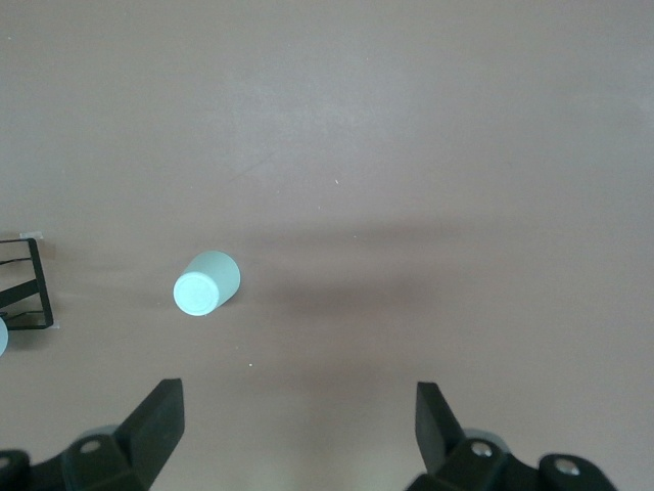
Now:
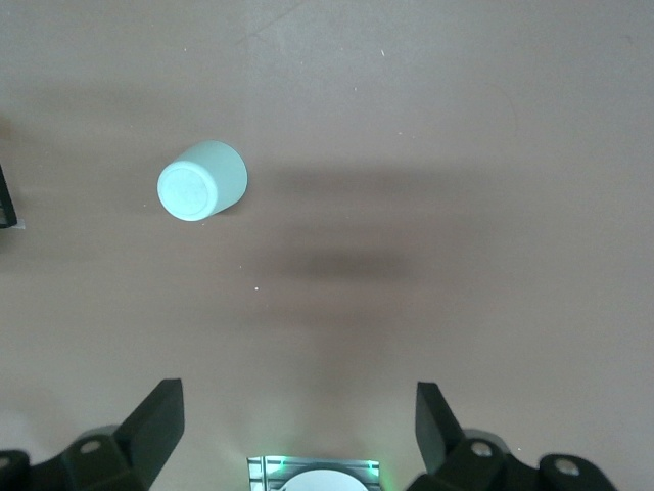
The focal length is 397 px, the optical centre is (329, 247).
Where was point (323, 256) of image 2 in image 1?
[304, 333]
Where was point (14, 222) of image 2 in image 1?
[51, 323]
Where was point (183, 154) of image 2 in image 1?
[190, 264]
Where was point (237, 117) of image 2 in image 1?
[231, 231]
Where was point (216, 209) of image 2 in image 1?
[218, 303]
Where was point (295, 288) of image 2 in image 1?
[283, 362]
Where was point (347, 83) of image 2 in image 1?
[313, 203]
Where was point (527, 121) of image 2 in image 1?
[449, 220]
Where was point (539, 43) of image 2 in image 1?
[447, 168]
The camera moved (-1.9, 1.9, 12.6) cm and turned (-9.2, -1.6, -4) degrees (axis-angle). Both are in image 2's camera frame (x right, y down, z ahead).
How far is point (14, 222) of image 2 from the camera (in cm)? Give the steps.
In image 1: (51, 323)
Lens distortion: small
Without the rotation = (51, 323) rotated by (9.2, 1.6, 4) degrees = (69, 239)
Parallax in x = 69 - 14 = 55 px
Pixels from centre = 69 - 329 = -260 px
Depth = (focal length * move right - pixels from centre * move ahead) / parallax = (397 * (-1.9) - (-260) * 12.6) / 55 = (-754.3 - (-3276)) / 55 = 2521.7 / 55 = 45.8 cm
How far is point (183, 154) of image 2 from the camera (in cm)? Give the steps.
In image 1: (190, 264)
Lens distortion: small
Without the rotation = (190, 264) rotated by (9.2, 1.6, 4) degrees = (203, 191)
Parallax in y = 191 - 154 = 37 px
Pixels from centre = 191 - 247 = -56 px
Depth = (focal length * move down - pixels from centre * move ahead) / parallax = (397 * 1.9 - (-56) * 12.6) / 37 = (754.3 - (-705.6)) / 37 = 1459.9 / 37 = 39.5 cm
